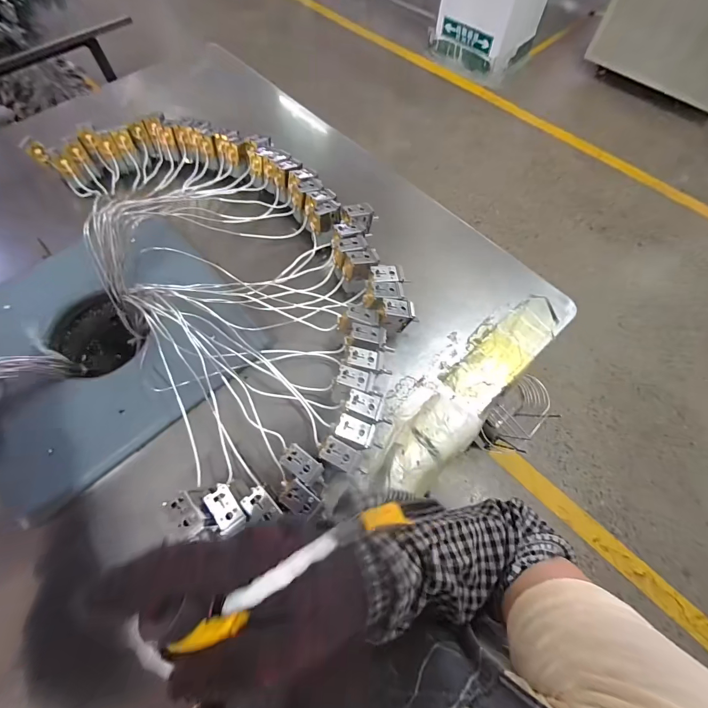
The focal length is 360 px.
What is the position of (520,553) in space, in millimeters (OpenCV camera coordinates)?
(142, 169, 303)

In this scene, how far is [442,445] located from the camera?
0.396 meters

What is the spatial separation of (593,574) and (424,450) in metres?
1.163

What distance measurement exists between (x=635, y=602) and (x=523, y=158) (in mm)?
1984

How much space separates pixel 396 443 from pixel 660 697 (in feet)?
0.827

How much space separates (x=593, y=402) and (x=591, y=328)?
32.1 centimetres

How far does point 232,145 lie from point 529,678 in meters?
0.666

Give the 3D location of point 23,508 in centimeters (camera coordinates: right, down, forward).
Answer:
(-33.8, 15.7, 36.5)

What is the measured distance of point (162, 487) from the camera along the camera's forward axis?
1.319 feet

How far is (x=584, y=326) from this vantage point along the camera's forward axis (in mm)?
1454

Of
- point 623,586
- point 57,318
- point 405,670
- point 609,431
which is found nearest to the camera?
point 405,670

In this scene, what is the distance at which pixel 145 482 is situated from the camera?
39.9 centimetres

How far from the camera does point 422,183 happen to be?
183.7cm

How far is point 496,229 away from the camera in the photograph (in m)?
1.720

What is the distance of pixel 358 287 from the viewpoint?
1.539 ft

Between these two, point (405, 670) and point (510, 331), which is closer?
point (405, 670)

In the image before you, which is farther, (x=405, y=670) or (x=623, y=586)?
(x=623, y=586)

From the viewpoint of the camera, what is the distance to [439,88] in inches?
79.85

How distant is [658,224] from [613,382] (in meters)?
0.901

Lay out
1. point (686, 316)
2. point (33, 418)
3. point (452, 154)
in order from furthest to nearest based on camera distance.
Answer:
point (452, 154), point (686, 316), point (33, 418)

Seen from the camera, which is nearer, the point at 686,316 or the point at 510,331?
the point at 510,331

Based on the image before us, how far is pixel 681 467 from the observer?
1.227 metres

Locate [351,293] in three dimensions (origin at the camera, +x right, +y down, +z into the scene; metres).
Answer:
(-0.003, -0.082, 0.473)
